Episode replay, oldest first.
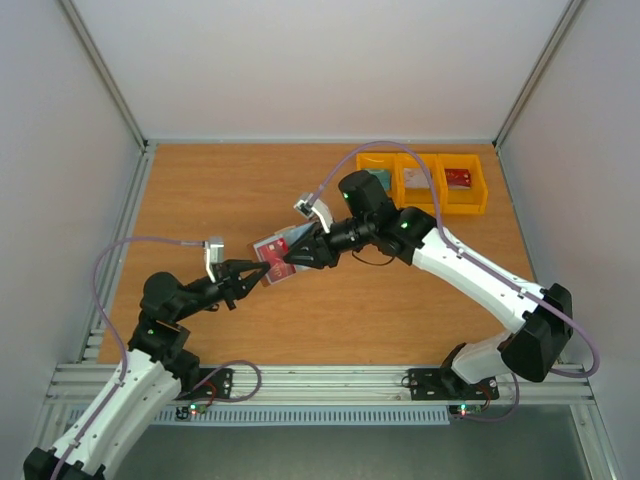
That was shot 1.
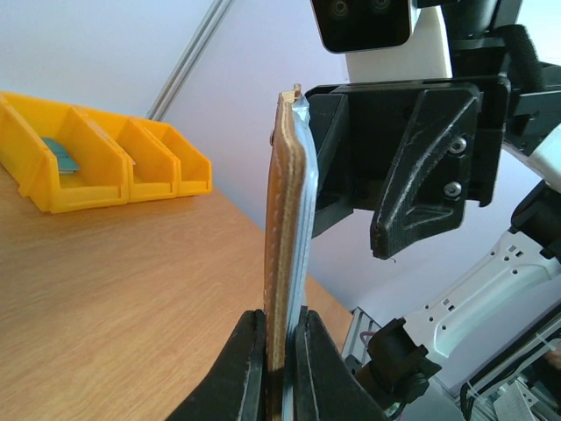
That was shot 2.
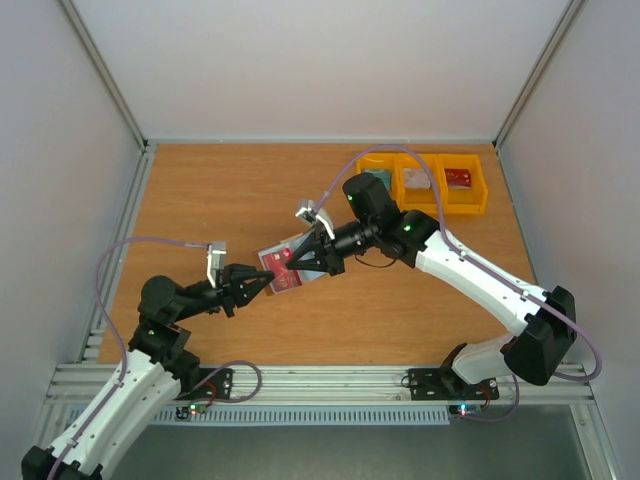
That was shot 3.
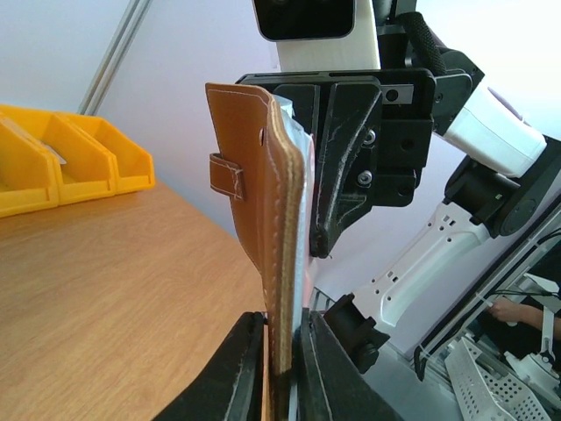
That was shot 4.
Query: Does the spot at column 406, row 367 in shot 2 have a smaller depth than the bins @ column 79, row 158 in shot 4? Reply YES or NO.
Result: YES.
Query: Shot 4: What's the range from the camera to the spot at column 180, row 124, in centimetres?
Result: 83.4 centimetres.
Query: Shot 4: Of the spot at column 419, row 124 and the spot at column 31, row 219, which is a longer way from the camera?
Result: The spot at column 31, row 219.
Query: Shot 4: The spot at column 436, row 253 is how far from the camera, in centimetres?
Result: 44.3 centimetres.
